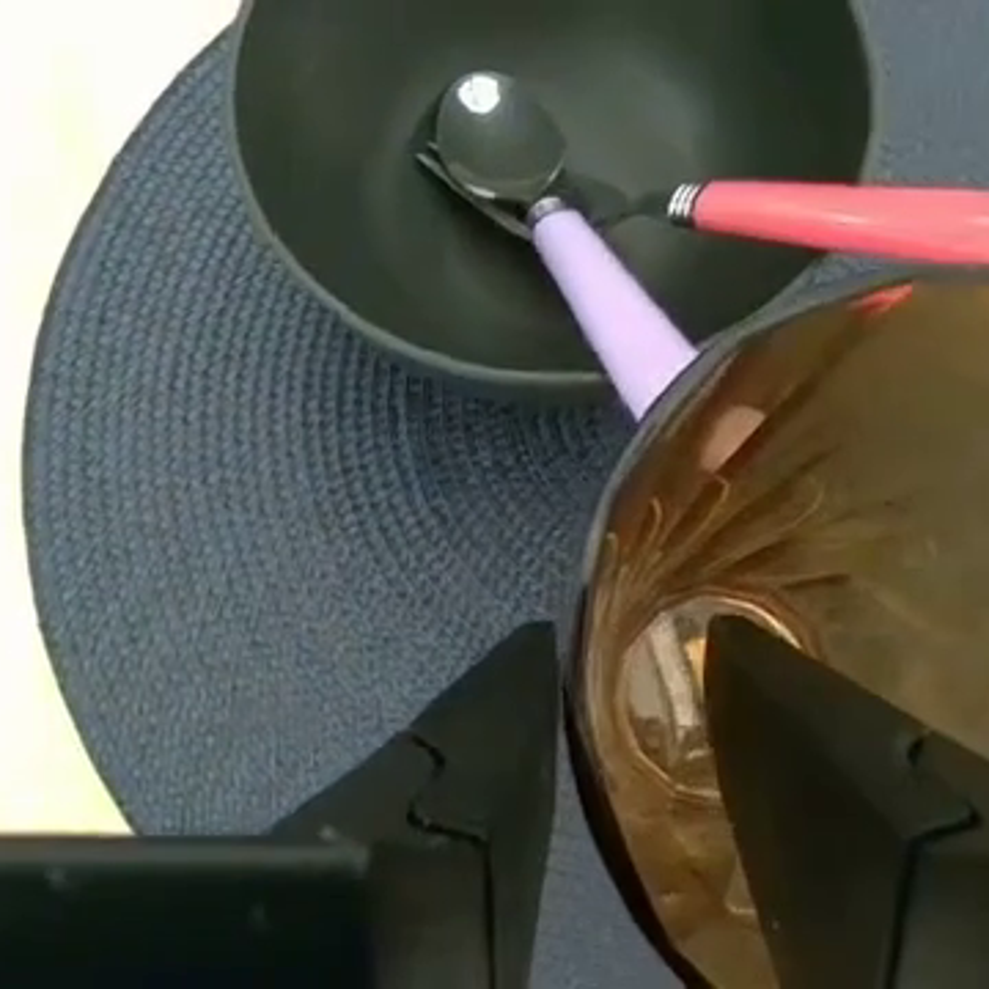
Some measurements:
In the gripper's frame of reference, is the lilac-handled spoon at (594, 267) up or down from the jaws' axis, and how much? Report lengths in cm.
4 cm up

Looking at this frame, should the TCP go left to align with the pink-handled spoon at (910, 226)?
No

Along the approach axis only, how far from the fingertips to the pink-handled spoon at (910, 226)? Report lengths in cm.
Roughly 7 cm

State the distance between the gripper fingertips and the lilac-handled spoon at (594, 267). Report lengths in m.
Roughly 0.11 m

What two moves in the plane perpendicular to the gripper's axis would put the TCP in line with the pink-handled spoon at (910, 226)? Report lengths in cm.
6 cm right / 5 cm up

